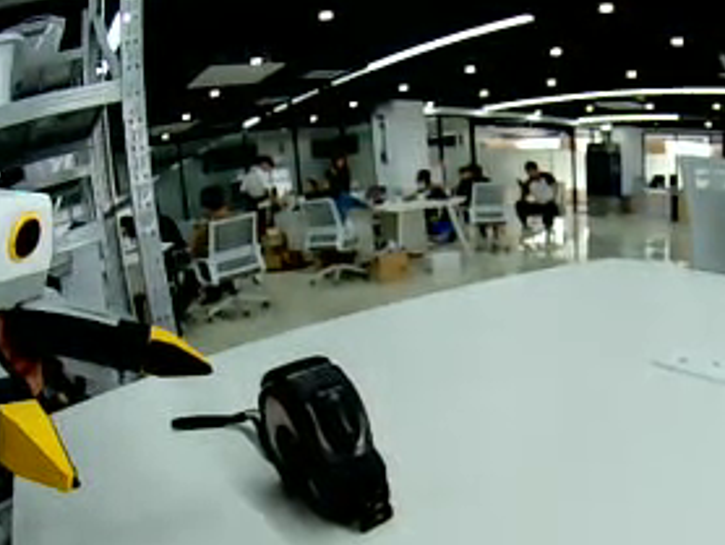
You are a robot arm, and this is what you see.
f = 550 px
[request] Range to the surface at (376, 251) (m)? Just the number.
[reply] 4.92
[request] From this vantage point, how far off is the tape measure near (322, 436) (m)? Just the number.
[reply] 0.29
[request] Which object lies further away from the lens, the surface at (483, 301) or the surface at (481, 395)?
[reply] surface at (483, 301)
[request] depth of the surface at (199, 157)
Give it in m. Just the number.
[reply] 5.65
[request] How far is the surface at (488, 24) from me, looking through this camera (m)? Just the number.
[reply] 4.64
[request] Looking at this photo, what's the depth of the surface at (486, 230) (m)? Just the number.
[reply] 5.31
